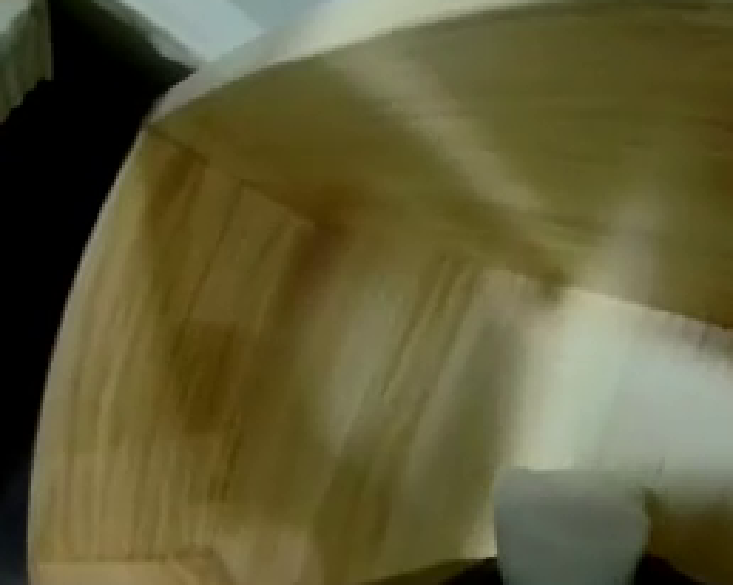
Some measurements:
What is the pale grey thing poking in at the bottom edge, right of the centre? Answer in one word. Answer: Gripper
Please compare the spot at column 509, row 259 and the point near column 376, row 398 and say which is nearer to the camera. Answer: the spot at column 509, row 259
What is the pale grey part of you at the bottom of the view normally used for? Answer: It is used for grasping and holding objects.
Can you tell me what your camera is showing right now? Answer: I see a blurry close-up of light wood-grained surfaces meeting at an edge, with bright reflections, a dark area on the left and part of my pale gripper at the bottom.
